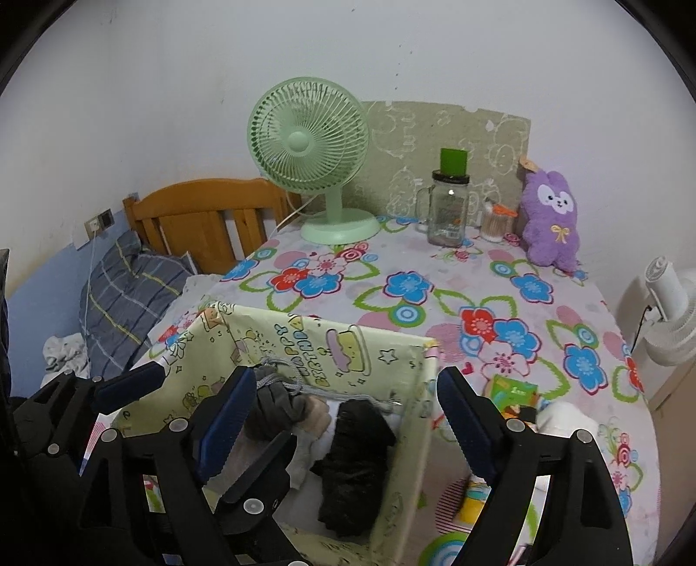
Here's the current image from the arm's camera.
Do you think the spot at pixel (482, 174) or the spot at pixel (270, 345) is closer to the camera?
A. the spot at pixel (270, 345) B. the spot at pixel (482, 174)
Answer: A
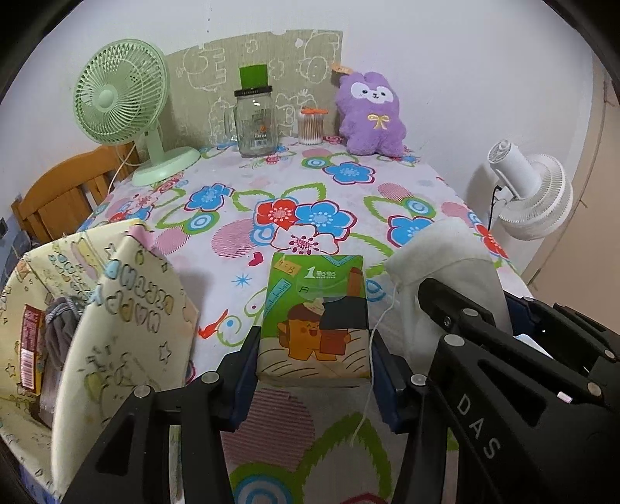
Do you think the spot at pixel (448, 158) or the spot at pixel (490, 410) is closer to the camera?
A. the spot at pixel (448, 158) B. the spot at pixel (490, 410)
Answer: B
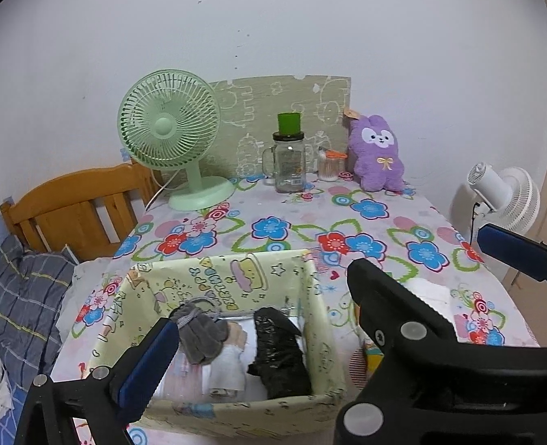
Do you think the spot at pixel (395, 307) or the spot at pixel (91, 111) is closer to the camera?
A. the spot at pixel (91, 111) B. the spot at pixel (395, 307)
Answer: B
